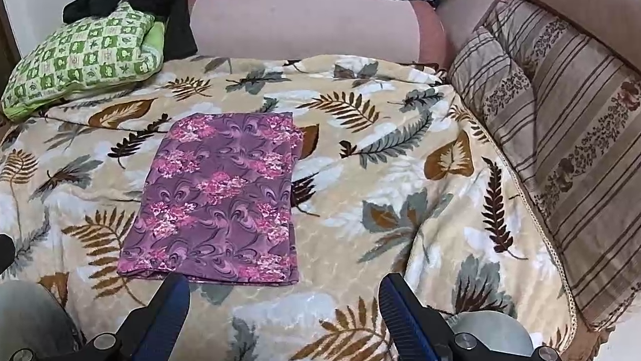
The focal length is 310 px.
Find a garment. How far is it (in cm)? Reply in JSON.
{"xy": [214, 218], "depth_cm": 40.0}
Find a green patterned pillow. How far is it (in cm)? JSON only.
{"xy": [93, 52], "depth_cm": 60.5}
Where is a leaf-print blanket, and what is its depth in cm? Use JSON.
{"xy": [401, 182], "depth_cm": 46.2}
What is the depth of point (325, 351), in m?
0.316
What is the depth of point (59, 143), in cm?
57.7
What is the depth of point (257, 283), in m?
0.358
